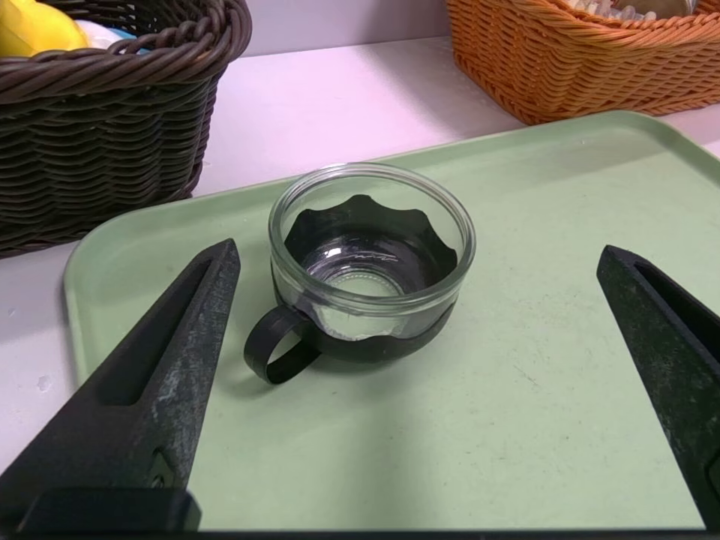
Let me know the depth of pixel (x=523, y=131).
Pixel (x=523, y=131) sits 309 mm from the camera.

What distance separates pixel (x=258, y=218) from the camera?
The estimated depth of pixel (x=258, y=218) from the camera is 251 mm.

How much distance separates the camera from pixel (x=571, y=183)?
The image puts pixel (x=571, y=183) at a depth of 296 mm.

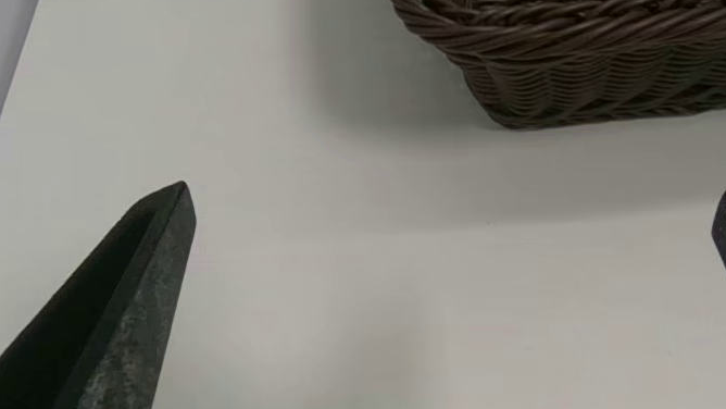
Let me know the depth of the dark brown basket near (x=680, y=34).
The dark brown basket near (x=680, y=34) sits 218 mm from the camera.

What distance separates pixel (x=311, y=287) from the camera?
The estimated depth of pixel (x=311, y=287) from the camera is 303 mm.

How much distance separates the camera from pixel (x=558, y=375)?
The image puts pixel (x=558, y=375) at a depth of 265 mm.

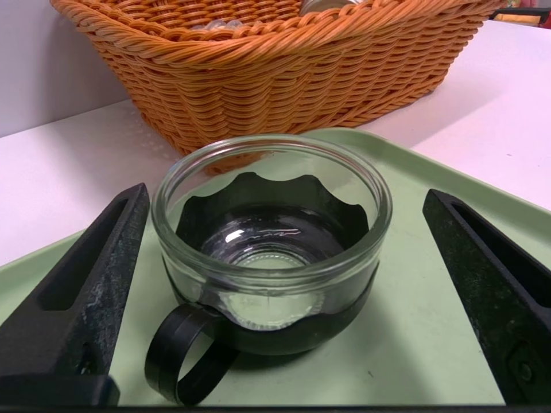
Let me know the depth of pixel (x=502, y=253).
Pixel (x=502, y=253) sits 93 mm from the camera.

What distance separates pixel (x=481, y=90) from the camera?
The estimated depth of pixel (x=481, y=90) from the camera is 352 mm.

How much distance separates the camera from pixel (x=471, y=136)?
The image puts pixel (x=471, y=136) at a depth of 290 mm.

